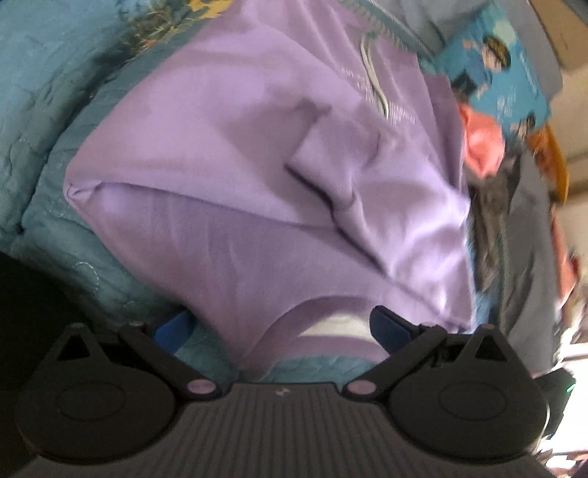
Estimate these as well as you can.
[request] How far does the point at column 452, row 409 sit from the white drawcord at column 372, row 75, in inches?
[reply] 15.3 in
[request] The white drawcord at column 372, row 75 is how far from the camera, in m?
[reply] 0.312 m.
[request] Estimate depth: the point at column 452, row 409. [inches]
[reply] The depth is 1.8 in.
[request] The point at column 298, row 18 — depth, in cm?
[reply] Its depth is about 26.1 cm.
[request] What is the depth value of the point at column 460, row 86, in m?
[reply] Close to 0.464 m.
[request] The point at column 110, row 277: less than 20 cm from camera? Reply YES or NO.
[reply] YES.
